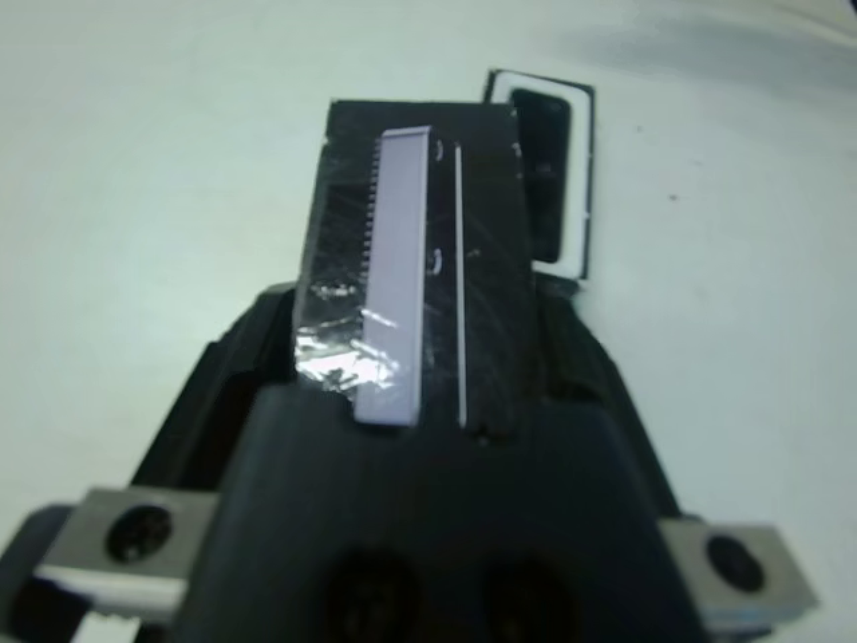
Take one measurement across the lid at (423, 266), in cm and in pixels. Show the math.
Physical size ≈ 5.2 cm
Opposite edges: (305, 265), (531, 268)
Size in the image = sqrt((531 - 305)^2 + (268 - 265)^2) = 226 px
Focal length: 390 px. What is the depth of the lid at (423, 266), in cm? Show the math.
Distance = focal length * physical size / size in the image = 390 * 5.2 / 226 = 9.0 cm
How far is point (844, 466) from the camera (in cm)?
13.7
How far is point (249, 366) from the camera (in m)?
0.078
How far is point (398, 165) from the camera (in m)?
0.103
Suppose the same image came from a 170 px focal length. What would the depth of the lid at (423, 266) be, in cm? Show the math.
Distance = focal length * physical size / size in the image = 170 * 5.2 / 226 = 3.9 cm
